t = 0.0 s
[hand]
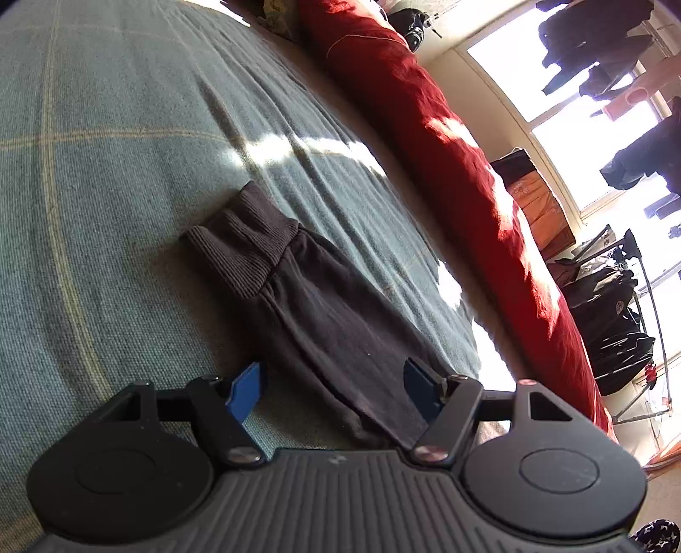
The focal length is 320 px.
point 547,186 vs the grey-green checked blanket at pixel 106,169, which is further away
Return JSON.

{"result": "point 547,186"}

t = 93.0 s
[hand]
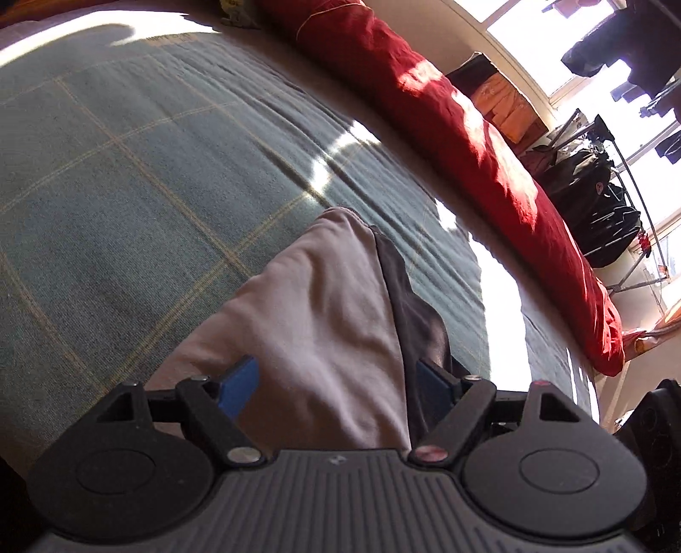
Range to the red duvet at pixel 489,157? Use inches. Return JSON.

{"result_in": 26.1}

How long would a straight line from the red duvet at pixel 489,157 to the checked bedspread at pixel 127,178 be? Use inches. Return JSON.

{"result_in": 29.3}

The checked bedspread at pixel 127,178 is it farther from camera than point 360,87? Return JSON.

{"result": false}

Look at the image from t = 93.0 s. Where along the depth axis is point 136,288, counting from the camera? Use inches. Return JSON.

{"result_in": 7.2}

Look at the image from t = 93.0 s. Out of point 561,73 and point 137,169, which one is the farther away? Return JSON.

{"result": "point 561,73"}

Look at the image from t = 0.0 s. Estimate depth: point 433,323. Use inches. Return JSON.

{"result_in": 13.0}

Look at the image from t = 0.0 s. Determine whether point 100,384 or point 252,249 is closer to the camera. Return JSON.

{"result": "point 100,384"}

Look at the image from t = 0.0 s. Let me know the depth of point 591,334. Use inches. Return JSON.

{"result_in": 45.8}

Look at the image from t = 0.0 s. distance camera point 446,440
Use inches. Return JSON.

{"result_in": 2.5}

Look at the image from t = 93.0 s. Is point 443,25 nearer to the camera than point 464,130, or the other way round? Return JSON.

{"result": "point 464,130"}

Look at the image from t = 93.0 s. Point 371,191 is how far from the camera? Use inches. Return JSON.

{"result_in": 17.3}

